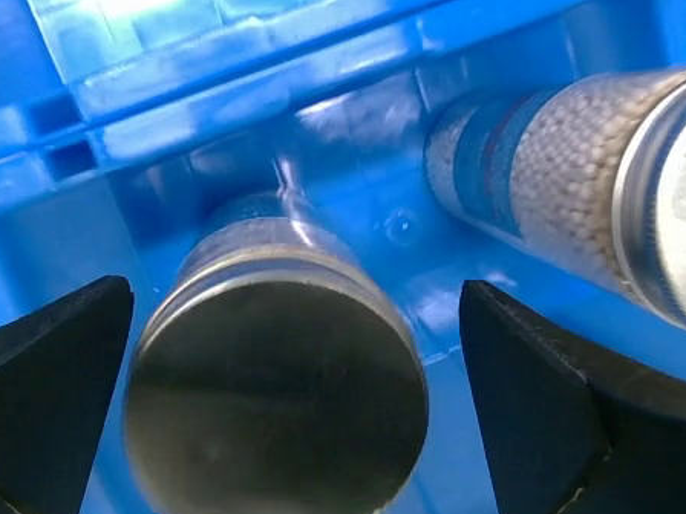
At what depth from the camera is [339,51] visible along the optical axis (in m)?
0.139

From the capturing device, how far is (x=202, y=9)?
0.233 meters

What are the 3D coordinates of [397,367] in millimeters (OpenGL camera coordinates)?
(10, -20, -110)

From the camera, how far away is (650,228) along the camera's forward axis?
0.117 m

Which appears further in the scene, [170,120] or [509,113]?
[509,113]

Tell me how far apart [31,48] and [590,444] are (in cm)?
23.7

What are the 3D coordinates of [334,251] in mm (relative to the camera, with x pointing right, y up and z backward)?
(-2, 1, -130)

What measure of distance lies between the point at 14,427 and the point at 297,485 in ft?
0.162

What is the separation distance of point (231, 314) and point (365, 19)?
0.078 meters

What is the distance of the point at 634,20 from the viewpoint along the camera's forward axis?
0.715 ft

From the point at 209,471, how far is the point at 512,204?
0.111m

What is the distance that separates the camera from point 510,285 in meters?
0.278

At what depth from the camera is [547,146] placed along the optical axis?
0.156 meters

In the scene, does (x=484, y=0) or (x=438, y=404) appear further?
(x=438, y=404)

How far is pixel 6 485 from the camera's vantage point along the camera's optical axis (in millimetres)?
93

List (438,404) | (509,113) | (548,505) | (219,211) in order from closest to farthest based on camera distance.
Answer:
(548,505), (509,113), (219,211), (438,404)

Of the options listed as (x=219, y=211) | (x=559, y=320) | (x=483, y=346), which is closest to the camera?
(x=483, y=346)

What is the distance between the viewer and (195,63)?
135mm

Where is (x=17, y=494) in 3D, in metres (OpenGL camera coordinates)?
(-0.053, -0.039, -0.097)

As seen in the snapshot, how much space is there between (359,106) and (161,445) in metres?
0.177

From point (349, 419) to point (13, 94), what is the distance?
0.651 feet

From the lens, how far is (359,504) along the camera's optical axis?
0.374ft

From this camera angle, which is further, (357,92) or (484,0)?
(357,92)
